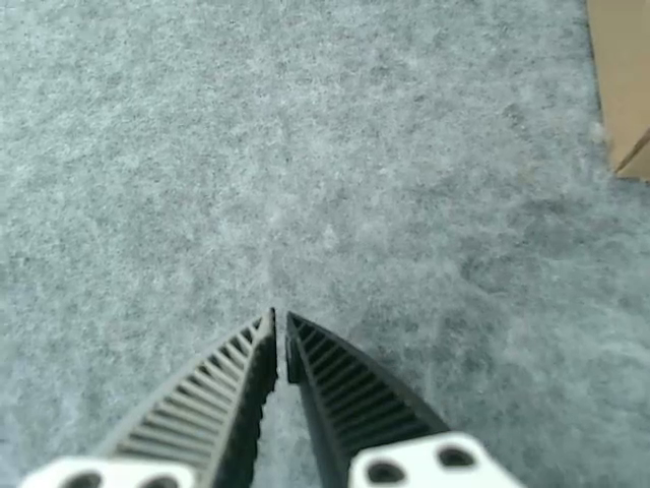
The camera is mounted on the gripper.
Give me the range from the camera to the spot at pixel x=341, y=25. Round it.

Around 22cm.

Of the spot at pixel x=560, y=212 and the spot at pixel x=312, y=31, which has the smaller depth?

The spot at pixel x=560, y=212.

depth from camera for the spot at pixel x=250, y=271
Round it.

Around 18cm.

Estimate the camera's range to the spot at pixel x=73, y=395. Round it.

Around 17cm.

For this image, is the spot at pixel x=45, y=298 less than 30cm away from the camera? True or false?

True.

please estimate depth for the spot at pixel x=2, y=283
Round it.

Around 19cm.

